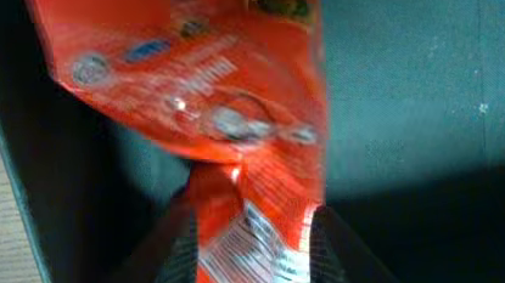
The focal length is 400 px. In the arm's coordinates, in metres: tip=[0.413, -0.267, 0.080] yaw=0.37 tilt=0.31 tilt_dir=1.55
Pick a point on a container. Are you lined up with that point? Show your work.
Container: pixel (431, 50)
Where the gripper would land: (238, 179)
Offset right in the image ~ 0.092 m
Offset up in the image ~ 0.036 m
Image right, in the arm's axes = (cos(yaw), sin(yaw)) = (cos(0.37), sin(0.37)) = (0.932, 0.362)
Image up, in the arm's axes = (-sin(yaw), cos(yaw)) = (-0.362, 0.932)
Move = offset right * image right + offset up * image up = 0.092 * (0.932, 0.362) + 0.036 * (-0.362, 0.932) = (0.073, 0.067) m
Goal = tip + move = (0.413, -0.267) + (0.073, 0.067) = (0.486, -0.200) m
Distance to move = sqrt(0.073**2 + 0.067**2) = 0.099 m
Lined up (within 0.02 m)? 0.099 >= 0.02, so no
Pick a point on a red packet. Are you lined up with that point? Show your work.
Red packet: pixel (189, 86)
Where the gripper would land: (238, 179)
Offset right in the image ~ -0.014 m
Offset up in the image ~ 0.031 m
Image right, in the arm's axes = (cos(yaw), sin(yaw)) = (cos(0.37), sin(0.37)) = (0.932, 0.362)
Image up, in the arm's axes = (-sin(yaw), cos(yaw)) = (-0.362, 0.932)
Move = offset right * image right + offset up * image up = -0.014 * (0.932, 0.362) + 0.031 * (-0.362, 0.932) = (-0.024, 0.024) m
Goal = tip + move = (0.413, -0.267) + (-0.024, 0.024) = (0.389, -0.243) m
Distance to move = sqrt((-0.024)**2 + 0.024**2) = 0.034 m
Lined up (within 0.02 m)? 0.034 >= 0.02, so no
